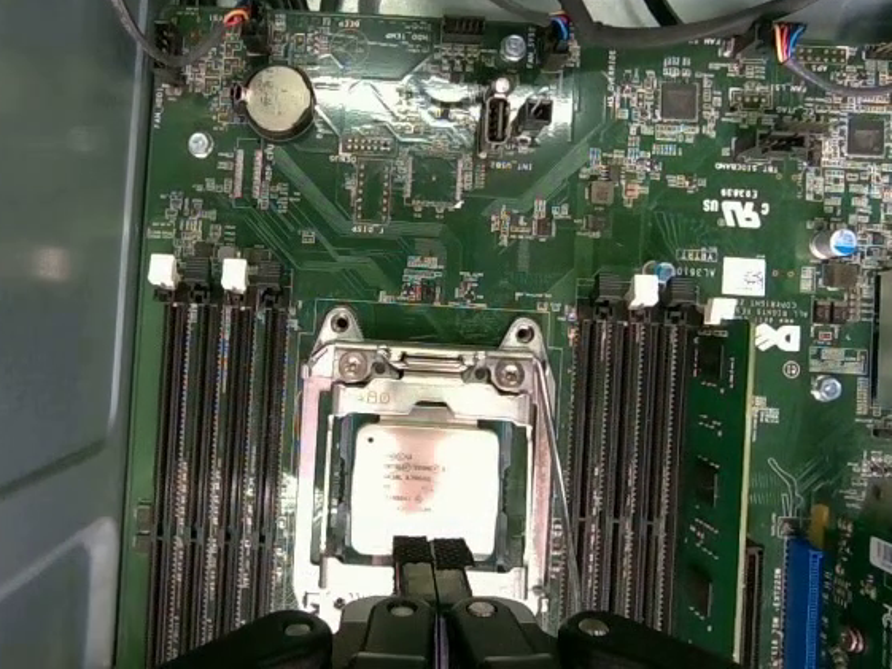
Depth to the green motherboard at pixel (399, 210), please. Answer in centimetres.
19.3 centimetres
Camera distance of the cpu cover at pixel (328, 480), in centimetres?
18.9 centimetres
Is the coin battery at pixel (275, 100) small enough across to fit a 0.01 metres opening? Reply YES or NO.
NO
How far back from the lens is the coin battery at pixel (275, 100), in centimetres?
18.8 centimetres
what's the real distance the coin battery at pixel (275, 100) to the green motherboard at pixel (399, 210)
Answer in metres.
0.049 metres
